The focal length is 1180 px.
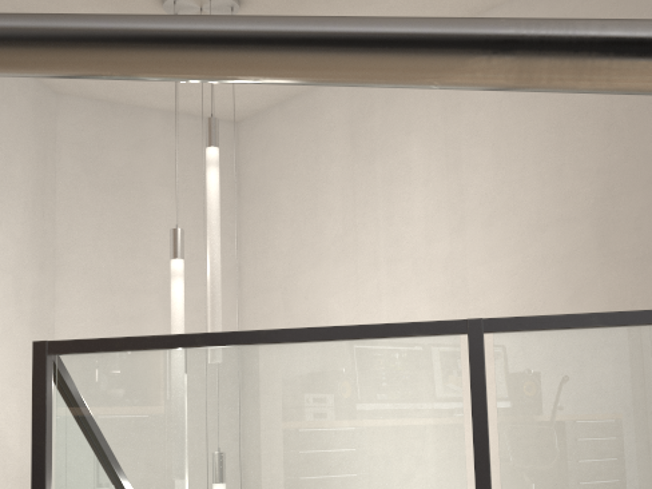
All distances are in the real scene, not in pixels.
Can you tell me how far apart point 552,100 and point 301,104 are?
83.0 inches

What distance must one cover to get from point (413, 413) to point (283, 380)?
0.46 meters

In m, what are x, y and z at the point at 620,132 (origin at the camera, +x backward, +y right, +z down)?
(-5.09, 1.28, -0.49)

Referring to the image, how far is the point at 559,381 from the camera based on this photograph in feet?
12.9

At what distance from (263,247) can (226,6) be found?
2.09m

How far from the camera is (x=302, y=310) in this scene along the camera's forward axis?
700 centimetres

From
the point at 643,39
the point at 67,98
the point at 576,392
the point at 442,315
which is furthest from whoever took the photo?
the point at 67,98

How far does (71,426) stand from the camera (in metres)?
4.21

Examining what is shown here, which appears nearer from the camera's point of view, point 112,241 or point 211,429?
point 211,429

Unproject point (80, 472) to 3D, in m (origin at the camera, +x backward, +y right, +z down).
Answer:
(-4.17, -0.85, 0.79)

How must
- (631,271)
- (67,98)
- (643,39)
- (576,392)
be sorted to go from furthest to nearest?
(67,98), (631,271), (576,392), (643,39)

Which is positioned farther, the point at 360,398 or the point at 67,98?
the point at 67,98

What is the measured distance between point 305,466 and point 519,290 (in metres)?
1.86

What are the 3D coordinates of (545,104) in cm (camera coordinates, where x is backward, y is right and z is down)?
(-548, 103, -65)

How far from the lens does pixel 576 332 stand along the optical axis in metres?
3.96

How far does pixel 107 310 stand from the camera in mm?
7043

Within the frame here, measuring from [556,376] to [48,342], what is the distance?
5.82 ft

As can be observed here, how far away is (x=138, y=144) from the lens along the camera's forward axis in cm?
733

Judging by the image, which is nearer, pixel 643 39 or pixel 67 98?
pixel 643 39

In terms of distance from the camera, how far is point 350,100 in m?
6.76

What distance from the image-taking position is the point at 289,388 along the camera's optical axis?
410cm

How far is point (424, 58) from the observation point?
0.77 feet

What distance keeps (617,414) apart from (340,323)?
9.62 ft
